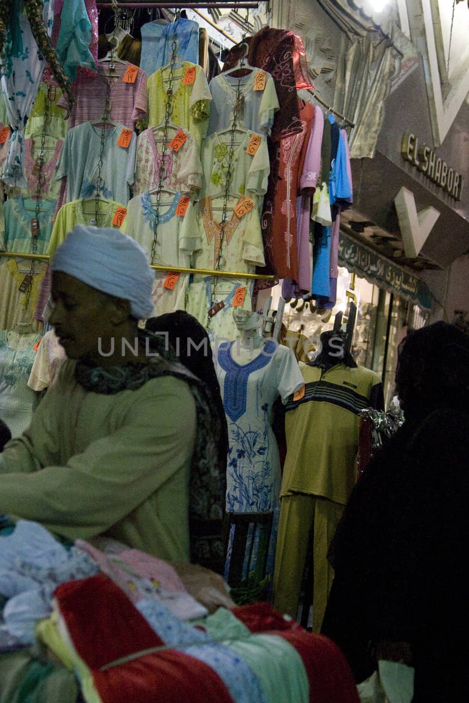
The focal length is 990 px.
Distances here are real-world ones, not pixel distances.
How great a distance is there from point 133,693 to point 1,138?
4.58 meters

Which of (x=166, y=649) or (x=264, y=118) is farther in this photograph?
(x=264, y=118)

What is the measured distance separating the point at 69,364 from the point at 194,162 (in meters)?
3.30

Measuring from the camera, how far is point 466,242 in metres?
12.1

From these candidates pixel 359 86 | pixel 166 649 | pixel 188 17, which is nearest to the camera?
pixel 166 649

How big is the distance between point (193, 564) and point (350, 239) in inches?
302

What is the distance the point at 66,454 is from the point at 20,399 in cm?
311

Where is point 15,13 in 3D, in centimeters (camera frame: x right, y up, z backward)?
(-100, 155, -450)

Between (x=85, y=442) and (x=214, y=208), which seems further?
(x=214, y=208)

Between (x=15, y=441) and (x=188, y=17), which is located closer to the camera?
(x=15, y=441)

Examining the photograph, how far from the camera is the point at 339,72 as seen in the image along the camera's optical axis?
358 inches

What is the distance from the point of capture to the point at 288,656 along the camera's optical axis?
7.47 feet

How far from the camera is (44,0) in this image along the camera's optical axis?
460 cm

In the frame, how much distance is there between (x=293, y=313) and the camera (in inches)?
359

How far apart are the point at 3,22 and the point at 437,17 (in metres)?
7.83

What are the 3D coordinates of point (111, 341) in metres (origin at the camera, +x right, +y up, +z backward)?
(-0.30, 0.02, -2.44)

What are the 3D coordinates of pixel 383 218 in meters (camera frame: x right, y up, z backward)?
(1.49, 1.33, -9.87)

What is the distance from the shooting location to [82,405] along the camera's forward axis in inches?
97.2

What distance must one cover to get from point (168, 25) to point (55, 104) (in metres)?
0.83

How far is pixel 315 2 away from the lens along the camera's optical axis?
29.3 feet

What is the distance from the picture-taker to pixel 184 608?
2.24 meters

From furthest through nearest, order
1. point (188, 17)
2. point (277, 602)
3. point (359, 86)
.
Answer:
1. point (359, 86)
2. point (188, 17)
3. point (277, 602)

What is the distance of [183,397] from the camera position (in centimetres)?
243
